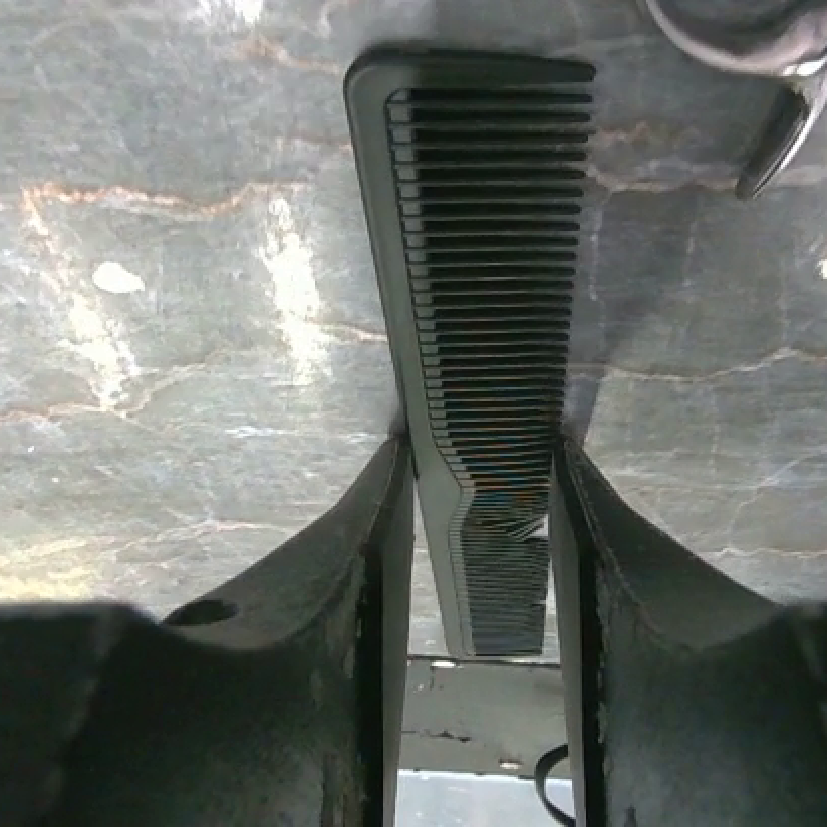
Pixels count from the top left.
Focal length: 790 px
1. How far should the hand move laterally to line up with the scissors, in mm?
right 34
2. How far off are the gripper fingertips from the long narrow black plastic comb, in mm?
70
